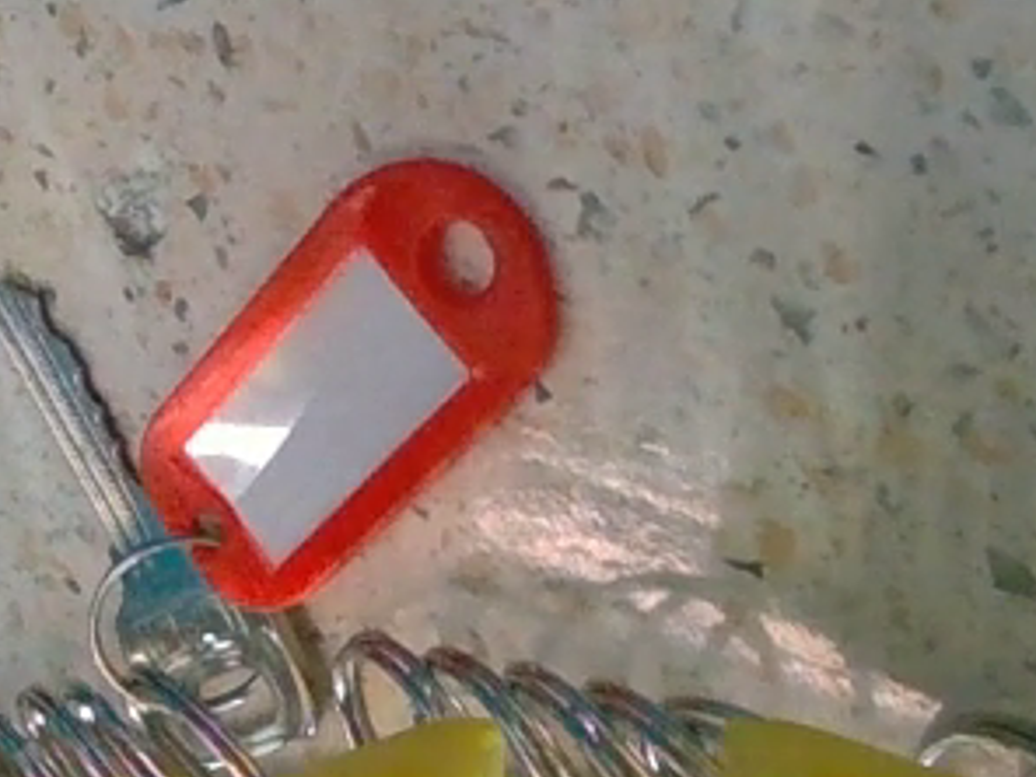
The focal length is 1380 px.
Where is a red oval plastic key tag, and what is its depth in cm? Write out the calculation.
Position in the image: (400, 330)
Endpoints: (260, 290), (440, 470)
Size in the image = sqrt((440 - 260)^2 + (470 - 290)^2) = 255 px
True size: about 2.2 cm
Distance from the camera = focal length * true size / size in the image = 1380 * 2.2 / 255 = 11.9 cm
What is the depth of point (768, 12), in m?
0.09
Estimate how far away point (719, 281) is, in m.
0.10
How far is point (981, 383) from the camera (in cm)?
9.3
